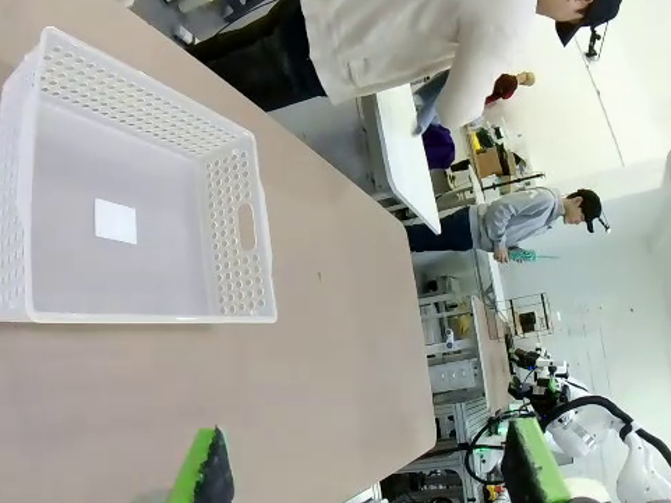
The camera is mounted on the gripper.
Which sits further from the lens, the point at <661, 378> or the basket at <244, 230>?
I'd go with the point at <661, 378>.
